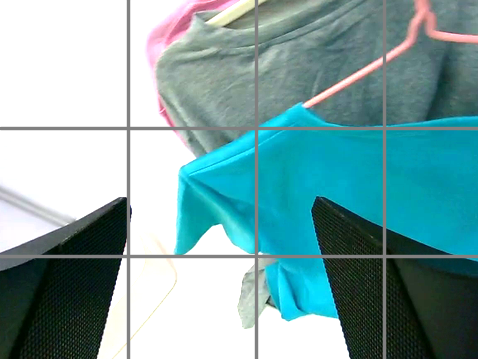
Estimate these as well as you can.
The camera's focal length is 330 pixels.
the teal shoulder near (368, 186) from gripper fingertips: 18.5 cm.
